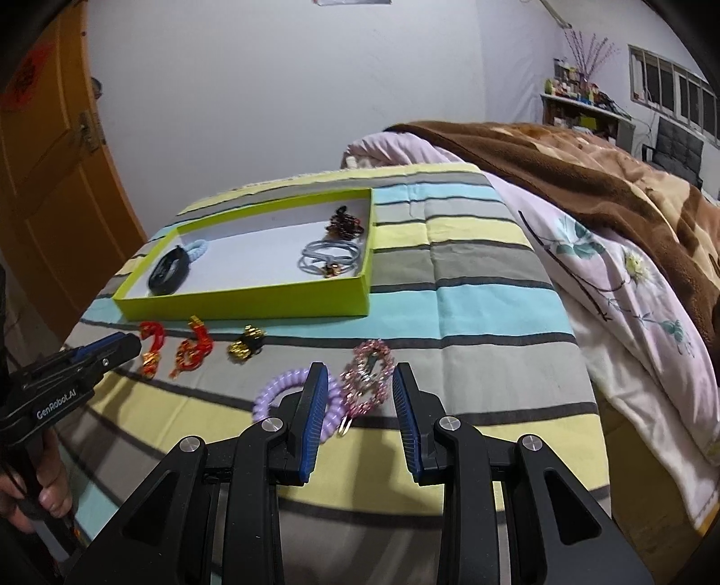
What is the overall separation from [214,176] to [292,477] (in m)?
1.42

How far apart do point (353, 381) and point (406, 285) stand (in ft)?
0.28

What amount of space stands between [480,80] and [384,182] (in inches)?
63.76

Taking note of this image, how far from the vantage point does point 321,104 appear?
1.07 meters

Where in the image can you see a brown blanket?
(585,179)

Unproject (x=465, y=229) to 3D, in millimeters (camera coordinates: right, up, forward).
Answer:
(102, 69, 240)

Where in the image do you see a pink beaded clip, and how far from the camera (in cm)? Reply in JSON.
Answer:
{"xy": [367, 378], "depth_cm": 15.3}

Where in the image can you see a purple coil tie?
(279, 391)

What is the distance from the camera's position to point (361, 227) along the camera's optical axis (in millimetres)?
262

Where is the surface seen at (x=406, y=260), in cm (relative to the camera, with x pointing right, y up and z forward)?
(4.0, 3.5, 22.5)

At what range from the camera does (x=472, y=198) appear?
0.954 ft

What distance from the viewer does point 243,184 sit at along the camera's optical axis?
47.41 inches

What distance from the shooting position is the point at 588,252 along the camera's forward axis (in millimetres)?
263

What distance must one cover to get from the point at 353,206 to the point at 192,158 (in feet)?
4.03

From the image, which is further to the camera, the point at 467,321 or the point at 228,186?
the point at 228,186

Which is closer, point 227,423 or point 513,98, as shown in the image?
point 227,423

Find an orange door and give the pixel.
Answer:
(49,189)

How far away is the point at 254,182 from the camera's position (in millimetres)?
1215

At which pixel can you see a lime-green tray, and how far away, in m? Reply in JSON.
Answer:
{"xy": [252, 306], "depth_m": 0.191}

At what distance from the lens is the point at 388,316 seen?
18.5 cm

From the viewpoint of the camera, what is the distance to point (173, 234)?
0.31 m

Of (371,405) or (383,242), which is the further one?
(383,242)
